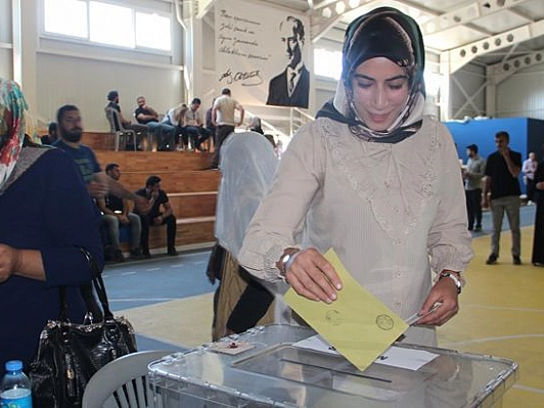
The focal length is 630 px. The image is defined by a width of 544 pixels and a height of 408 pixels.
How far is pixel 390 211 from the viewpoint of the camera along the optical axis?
1520 mm

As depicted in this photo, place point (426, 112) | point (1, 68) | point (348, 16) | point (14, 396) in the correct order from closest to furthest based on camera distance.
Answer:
point (14, 396) → point (426, 112) → point (1, 68) → point (348, 16)

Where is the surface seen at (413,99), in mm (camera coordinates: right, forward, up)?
(352, 1581, 259)

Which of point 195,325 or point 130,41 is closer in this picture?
point 195,325

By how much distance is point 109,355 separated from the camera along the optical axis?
1.69m

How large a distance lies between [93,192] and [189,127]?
914cm

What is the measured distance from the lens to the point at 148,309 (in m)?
5.60

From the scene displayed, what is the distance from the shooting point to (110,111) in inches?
509

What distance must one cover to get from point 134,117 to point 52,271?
13.0 meters

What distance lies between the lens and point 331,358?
126cm

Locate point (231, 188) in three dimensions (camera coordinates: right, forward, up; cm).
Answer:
(-19, 302, 7)

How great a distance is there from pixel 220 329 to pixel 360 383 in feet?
6.71

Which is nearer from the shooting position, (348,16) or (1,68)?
(1,68)

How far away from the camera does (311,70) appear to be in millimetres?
18311

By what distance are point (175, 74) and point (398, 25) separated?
14089mm

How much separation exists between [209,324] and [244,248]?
149 inches

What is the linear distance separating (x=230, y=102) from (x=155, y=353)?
11.2 metres

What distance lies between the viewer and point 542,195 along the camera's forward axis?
812 cm

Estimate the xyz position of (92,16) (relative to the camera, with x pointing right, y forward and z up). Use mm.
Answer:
(-3867, 13424, 4034)

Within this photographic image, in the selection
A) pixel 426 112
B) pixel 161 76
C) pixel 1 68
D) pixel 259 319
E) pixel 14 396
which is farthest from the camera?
pixel 161 76

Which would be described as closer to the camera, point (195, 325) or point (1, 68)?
point (195, 325)

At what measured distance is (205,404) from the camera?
112 cm

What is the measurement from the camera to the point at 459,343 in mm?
4645
